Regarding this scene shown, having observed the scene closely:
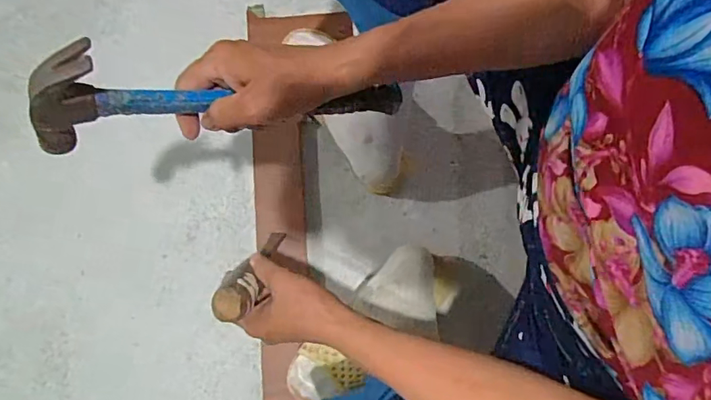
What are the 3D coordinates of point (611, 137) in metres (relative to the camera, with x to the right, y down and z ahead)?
(0.129, -0.032, 0.254)

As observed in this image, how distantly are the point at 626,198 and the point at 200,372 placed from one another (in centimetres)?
55.7

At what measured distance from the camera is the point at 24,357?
641mm

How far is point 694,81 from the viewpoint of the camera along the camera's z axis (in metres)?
0.205

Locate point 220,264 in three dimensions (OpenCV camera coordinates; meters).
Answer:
(-0.178, 0.085, 0.668)

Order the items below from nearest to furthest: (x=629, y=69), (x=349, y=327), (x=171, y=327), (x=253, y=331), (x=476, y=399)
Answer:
1. (x=629, y=69)
2. (x=476, y=399)
3. (x=349, y=327)
4. (x=253, y=331)
5. (x=171, y=327)

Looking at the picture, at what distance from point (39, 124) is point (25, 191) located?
0.423 m

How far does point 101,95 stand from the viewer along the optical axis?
0.334 meters

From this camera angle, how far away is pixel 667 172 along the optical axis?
22.2 cm

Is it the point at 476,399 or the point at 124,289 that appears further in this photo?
the point at 124,289

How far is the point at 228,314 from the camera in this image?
0.423 meters

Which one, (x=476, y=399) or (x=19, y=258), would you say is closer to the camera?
(x=476, y=399)

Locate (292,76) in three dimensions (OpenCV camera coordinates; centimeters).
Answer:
(-4.3, -8.5, 34.6)

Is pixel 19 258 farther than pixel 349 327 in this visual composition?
Yes

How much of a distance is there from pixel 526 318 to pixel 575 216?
0.442 ft

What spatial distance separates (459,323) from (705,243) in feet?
1.448

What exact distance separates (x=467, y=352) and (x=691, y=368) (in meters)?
0.165

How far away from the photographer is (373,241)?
670 millimetres

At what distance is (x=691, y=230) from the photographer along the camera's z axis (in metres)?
0.218

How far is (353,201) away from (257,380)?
0.858 feet

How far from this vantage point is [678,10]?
215 millimetres

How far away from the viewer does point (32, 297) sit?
65.7cm

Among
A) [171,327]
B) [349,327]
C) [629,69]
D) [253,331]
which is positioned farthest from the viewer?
[171,327]
